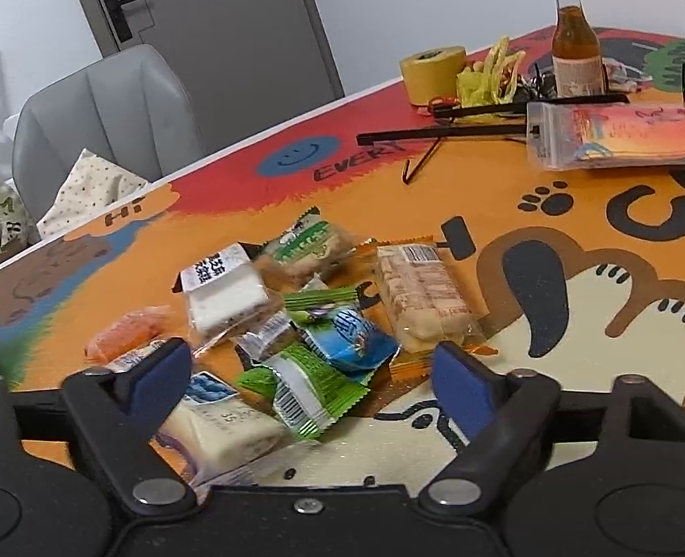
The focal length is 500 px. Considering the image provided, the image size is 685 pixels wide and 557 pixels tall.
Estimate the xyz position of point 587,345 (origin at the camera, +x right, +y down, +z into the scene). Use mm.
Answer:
(122, 36, 230)

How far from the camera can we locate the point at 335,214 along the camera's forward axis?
409 millimetres

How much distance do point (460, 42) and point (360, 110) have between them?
2.277ft

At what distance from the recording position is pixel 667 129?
32.2 centimetres

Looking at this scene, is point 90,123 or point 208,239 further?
point 90,123

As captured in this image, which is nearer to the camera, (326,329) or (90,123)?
(326,329)

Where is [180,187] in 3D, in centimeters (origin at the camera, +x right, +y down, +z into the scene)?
(-19.2, -10.7, 57.3)

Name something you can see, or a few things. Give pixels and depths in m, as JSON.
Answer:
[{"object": "pale long packet", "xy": [220, 428], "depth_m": 0.216}]

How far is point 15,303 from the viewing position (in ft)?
1.488

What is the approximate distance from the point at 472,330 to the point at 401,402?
0.049 metres

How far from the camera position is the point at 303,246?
0.337 meters

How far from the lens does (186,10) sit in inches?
67.27

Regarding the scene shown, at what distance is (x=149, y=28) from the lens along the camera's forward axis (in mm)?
1687

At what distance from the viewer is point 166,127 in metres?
1.029

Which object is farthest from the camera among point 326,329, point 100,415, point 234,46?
point 234,46

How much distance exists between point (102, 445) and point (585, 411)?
85 mm

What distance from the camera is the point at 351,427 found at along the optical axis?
9.30 inches
